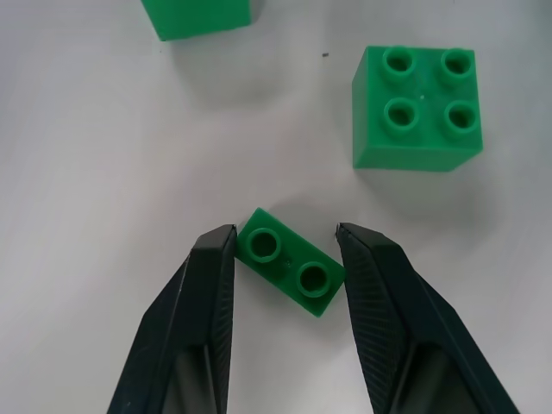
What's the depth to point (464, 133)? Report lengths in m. 0.085 m.
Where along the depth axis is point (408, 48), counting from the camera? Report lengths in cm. 8.9 cm.
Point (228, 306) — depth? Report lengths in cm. 8.0 cm.
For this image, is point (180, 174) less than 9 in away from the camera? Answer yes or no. Yes.
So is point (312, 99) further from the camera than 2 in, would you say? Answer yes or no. Yes.
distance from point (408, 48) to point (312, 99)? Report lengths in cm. 3.3 cm.
